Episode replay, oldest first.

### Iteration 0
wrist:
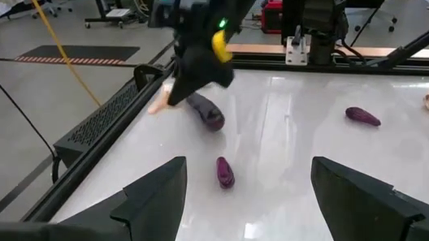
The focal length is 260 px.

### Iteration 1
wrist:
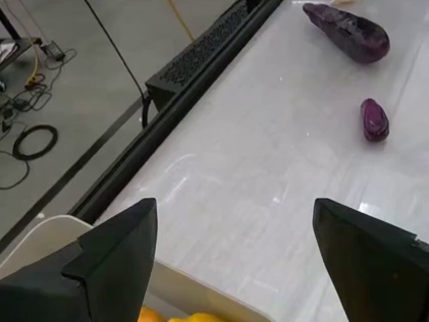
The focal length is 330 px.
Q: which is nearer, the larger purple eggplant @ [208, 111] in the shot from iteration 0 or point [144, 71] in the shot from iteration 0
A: The closer one is the larger purple eggplant @ [208, 111] in the shot from iteration 0.
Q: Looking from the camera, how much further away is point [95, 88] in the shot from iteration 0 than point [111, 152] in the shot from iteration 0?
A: By about 82.5 inches.

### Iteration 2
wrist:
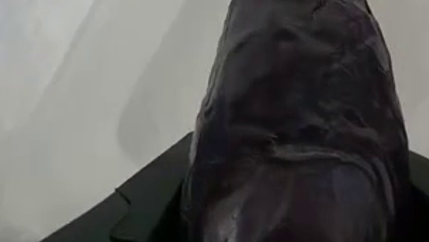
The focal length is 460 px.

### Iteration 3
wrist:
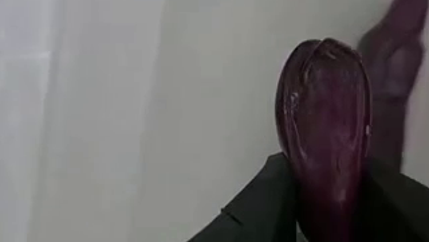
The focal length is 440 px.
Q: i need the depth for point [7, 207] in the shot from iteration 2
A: I'd estimate 9.0 inches.
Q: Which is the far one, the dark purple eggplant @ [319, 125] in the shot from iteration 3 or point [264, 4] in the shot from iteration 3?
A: Point [264, 4] in the shot from iteration 3 sits farther back.

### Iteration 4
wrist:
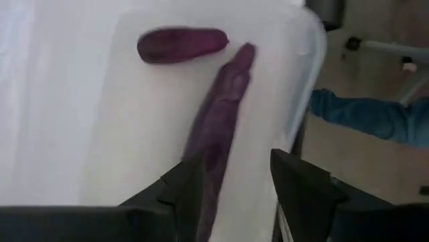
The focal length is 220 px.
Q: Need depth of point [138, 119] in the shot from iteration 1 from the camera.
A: Close to 74.0 inches.
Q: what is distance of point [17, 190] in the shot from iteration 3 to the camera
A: Its depth is about 7.9 inches.
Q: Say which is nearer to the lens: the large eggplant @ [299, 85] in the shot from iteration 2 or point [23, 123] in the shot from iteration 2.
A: It looks like the large eggplant @ [299, 85] in the shot from iteration 2 is nearer.
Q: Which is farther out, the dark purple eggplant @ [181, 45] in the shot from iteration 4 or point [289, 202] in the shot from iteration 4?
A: Probably the dark purple eggplant @ [181, 45] in the shot from iteration 4.
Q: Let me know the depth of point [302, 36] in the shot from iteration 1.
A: Somewhere near 18.7 inches.
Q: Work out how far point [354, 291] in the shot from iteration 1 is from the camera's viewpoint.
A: Depth: 3.3 inches.
